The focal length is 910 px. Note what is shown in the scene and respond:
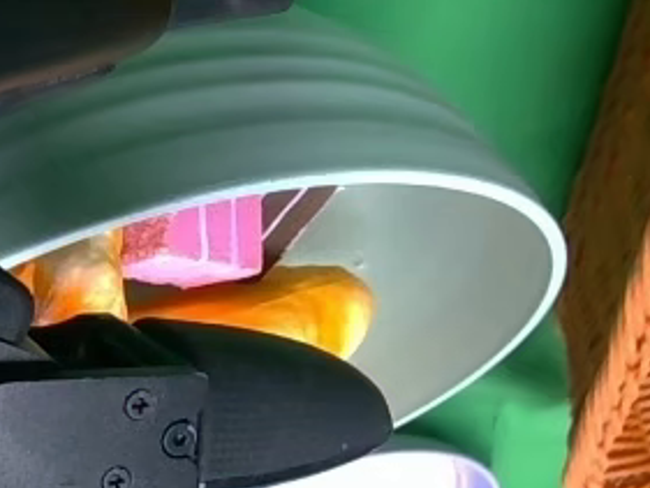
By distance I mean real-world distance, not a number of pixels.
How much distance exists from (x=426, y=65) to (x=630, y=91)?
0.238ft

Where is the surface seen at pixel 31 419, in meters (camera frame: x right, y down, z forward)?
(-0.037, 0.022, 0.111)

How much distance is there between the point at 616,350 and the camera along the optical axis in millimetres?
321

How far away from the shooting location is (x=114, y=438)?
0.12 meters

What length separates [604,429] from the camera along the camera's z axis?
35.5 cm

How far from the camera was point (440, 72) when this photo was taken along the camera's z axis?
1.070 feet

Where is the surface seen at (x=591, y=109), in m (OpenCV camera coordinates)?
(0.099, -0.050, 0.362)

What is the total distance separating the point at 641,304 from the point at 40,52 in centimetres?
25.5

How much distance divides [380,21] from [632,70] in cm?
9.3

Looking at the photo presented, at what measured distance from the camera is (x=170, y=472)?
5.05 inches

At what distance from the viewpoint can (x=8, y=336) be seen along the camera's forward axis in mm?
114

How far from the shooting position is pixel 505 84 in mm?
340

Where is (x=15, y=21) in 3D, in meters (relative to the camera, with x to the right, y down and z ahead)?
(-0.029, -0.021, 0.082)

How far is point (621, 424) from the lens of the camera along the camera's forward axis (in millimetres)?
352

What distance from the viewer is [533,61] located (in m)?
0.34
